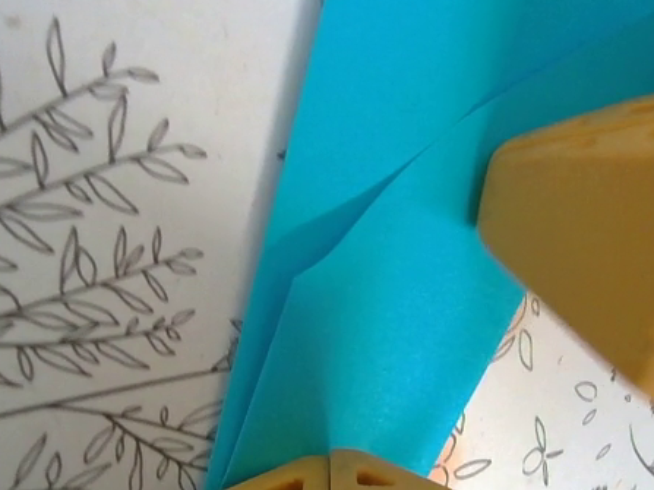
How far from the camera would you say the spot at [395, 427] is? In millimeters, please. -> 97
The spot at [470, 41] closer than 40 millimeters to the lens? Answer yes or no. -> No.
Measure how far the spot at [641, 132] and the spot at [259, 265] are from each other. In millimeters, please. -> 56
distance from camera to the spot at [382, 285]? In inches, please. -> 3.5
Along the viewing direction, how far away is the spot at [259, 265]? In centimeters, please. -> 7.9
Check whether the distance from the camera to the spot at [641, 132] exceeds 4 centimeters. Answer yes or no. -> Yes.
